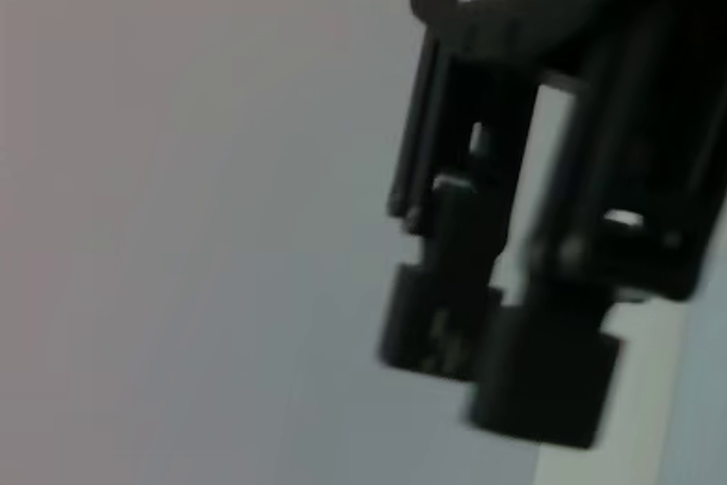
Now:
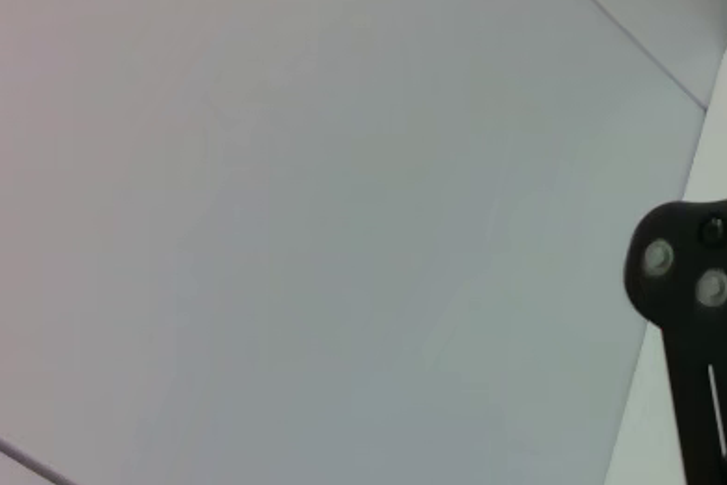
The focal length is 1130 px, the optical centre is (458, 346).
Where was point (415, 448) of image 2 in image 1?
[344, 417]
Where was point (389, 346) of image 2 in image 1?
[309, 317]
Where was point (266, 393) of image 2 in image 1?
[184, 374]
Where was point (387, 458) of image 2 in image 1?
[316, 429]
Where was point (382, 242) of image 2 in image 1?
[293, 212]
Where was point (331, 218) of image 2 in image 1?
[238, 192]
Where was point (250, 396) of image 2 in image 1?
[166, 379]
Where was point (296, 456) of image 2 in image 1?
[220, 435]
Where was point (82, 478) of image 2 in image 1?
out of view
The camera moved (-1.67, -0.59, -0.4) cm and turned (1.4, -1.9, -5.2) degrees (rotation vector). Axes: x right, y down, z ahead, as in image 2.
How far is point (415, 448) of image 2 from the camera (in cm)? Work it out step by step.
Match in image 1: (344, 417)
Lens distortion: small
Without the rotation = (344, 417) rotated by (-1.4, 1.9, 5.2) degrees = (374, 436)
Parallax in x = 374 − 415 = -41 px
Pixels from centre = 374 − 458 = -84 px
Depth = (focal length × move right − pixels from centre × move ahead) ÷ parallax = (1130 × (-1.67) − (-84) × (-0.4)) ÷ (-41) = (-1887.1 − 33.6) ÷ (-41) = -1920.7 ÷ (-41) = 46.8 cm
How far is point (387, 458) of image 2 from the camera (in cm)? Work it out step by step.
Match in image 1: (316, 429)
Lens distortion: small
Without the rotation = (316, 429) rotated by (-1.4, 1.9, 5.2) degrees = (345, 445)
Parallax in x = 345 − 387 = -42 px
Pixels from centre = 345 − 458 = -113 px
Depth = (focal length × move right − pixels from centre × move ahead) ÷ parallax = (1130 × (-1.67) − (-113) × (-0.4)) ÷ (-42) = (-1887.1 − 45.2) ÷ (-42) = -1932.3 ÷ (-42) = 46.0 cm
